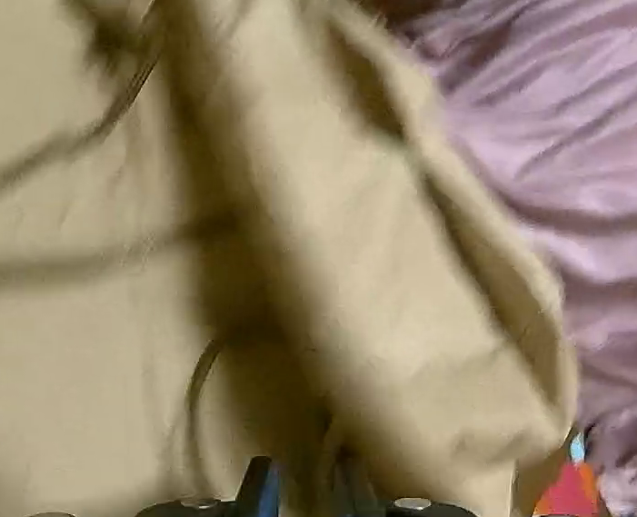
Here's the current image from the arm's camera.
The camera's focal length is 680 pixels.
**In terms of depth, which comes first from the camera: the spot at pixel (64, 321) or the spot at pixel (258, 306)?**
The spot at pixel (64, 321).

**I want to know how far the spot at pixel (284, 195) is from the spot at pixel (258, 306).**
2.3 inches.

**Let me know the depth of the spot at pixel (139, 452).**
7.7 inches.

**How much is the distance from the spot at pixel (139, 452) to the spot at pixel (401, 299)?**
3.9 inches.

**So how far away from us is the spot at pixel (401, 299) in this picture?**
9.0 inches.

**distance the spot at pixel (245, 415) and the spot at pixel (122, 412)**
2.1 inches.

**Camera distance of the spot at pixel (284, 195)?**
8.7 inches.

